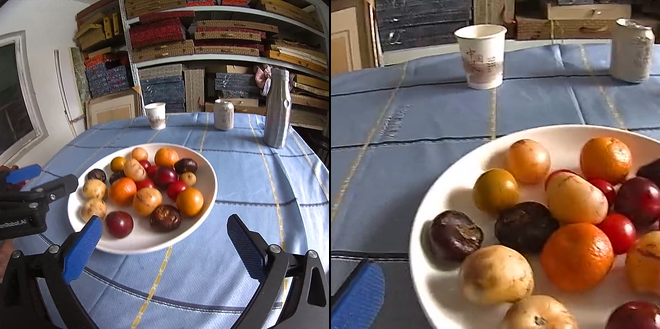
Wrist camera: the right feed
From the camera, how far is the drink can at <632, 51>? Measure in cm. 46.3
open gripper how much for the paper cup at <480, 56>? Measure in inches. 2.5
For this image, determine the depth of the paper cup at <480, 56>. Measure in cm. 45.5
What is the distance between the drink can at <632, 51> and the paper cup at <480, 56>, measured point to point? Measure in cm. 22.2
